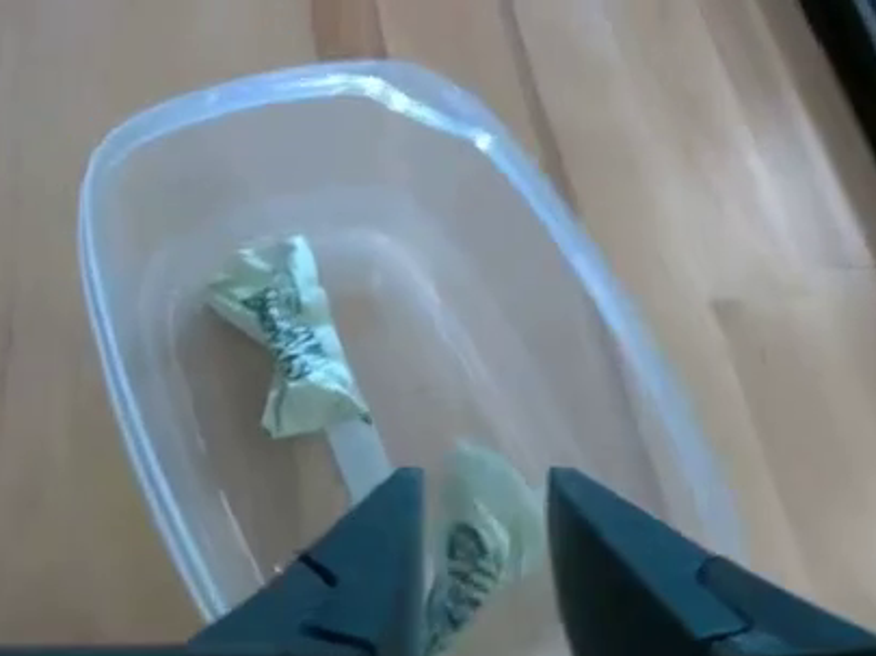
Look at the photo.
> Distance the end effector must still advance to draw level with the sachet located at x=468, y=550?
3.8 centimeters
> How far is the sachet located at x=468, y=550 displaced vertically from the end effector's aim, in the end effector frame?
3.4 centimeters down
> What lateral offset do the fingertips have to make up to be aligned with the sachet located at x=468, y=550?
0.3 centimeters to the left
